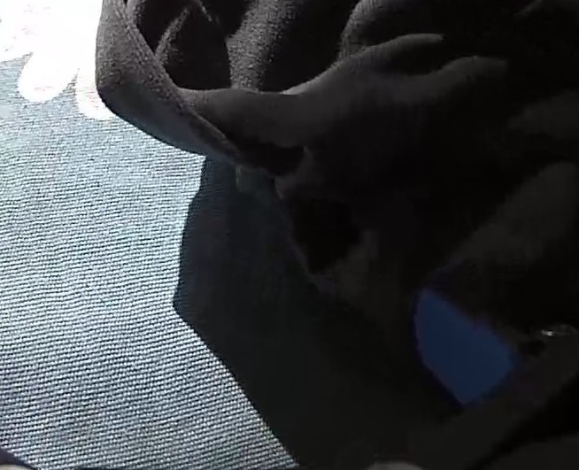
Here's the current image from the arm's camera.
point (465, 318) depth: 0.122 m
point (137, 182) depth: 0.227 m
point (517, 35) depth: 0.196 m
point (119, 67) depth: 0.178 m
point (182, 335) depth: 0.203 m
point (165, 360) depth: 0.197 m
